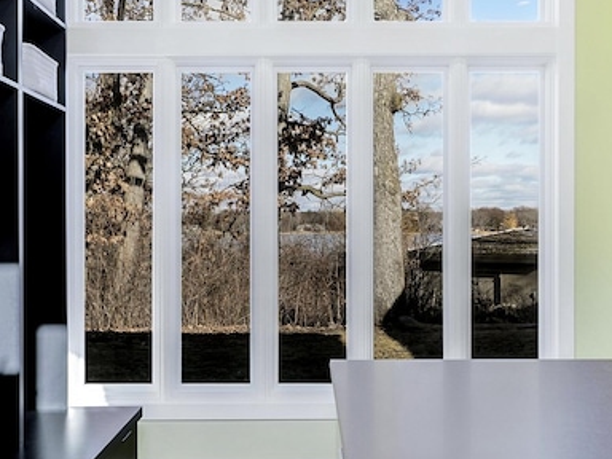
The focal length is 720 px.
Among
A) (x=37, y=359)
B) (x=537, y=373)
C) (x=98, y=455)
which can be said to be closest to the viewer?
(x=537, y=373)

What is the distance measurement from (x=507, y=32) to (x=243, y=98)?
1310mm

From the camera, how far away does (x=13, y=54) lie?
8.72 feet

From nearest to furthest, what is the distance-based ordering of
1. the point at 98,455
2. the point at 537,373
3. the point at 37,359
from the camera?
the point at 537,373, the point at 98,455, the point at 37,359

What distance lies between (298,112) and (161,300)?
44.8 inches

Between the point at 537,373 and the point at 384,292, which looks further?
the point at 384,292

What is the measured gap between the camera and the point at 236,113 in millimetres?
3554

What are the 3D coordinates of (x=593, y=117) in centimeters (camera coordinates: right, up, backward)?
(137, 53, -341)

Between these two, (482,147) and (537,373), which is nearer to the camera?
(537,373)

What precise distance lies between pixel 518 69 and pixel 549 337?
1323 mm

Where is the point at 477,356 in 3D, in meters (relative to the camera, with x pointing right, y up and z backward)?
(0.84, -0.62, -3.55)

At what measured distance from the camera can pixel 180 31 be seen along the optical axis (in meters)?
3.46

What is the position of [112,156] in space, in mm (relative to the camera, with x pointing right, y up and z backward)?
(-950, 356, -3559)

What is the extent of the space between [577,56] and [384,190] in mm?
1107

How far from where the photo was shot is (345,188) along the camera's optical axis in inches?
139

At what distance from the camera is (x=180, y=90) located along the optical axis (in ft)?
11.6

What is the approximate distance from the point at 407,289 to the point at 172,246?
3.82 ft

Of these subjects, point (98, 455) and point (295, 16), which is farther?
point (295, 16)

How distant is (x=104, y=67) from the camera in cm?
354

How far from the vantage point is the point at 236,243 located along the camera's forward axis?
11.7ft

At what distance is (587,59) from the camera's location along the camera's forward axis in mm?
3409

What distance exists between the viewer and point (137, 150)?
3557 millimetres

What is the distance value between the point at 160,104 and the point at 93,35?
0.45 m
